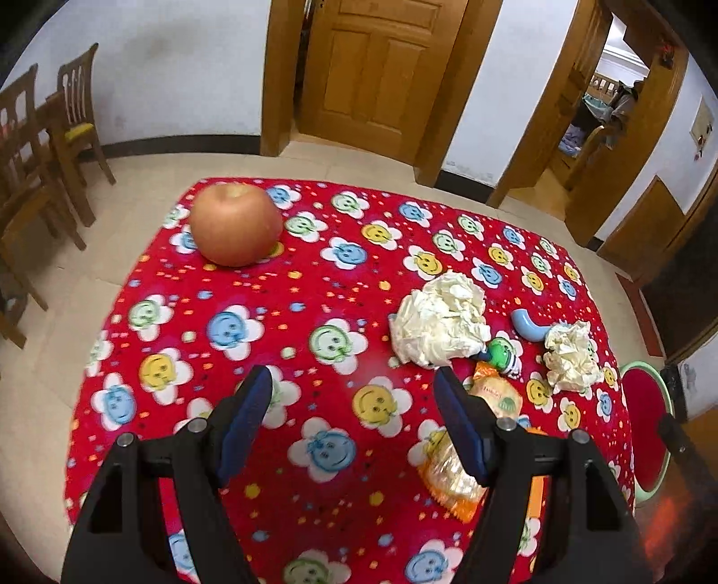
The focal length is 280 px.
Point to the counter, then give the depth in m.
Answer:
[314,288], 0.211 m

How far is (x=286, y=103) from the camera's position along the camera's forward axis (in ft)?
3.941

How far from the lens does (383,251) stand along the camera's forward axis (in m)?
0.248

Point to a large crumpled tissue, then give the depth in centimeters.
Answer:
(440, 326), 16.9 centimeters

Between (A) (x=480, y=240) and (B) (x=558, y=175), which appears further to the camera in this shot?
(B) (x=558, y=175)

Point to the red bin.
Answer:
[646,413]

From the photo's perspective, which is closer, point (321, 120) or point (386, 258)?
point (386, 258)

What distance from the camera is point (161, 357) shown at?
6.02 inches

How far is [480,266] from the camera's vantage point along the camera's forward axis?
264 mm

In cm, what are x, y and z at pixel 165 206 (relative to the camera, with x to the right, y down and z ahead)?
(-89.4, -42.8, 102.3)

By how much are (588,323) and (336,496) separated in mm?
255

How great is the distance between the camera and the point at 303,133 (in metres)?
1.531

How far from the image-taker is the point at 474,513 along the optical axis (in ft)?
0.408

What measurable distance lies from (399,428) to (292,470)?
0.071 metres

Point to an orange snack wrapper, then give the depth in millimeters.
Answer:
(452, 479), 132 millimeters

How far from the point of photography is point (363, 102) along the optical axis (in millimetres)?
1291

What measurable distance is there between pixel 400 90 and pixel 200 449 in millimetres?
1634

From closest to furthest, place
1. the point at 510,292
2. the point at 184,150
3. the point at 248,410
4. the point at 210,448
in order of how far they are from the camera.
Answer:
1. the point at 210,448
2. the point at 248,410
3. the point at 510,292
4. the point at 184,150

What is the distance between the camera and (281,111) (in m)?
1.188

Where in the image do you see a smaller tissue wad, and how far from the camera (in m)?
[570, 355], 0.175 m

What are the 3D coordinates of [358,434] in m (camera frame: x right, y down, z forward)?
(0.002, 0.084, 0.155)

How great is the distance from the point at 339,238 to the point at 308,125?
162.8cm

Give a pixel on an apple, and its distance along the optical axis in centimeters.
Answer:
(236,225), 18.0 centimeters
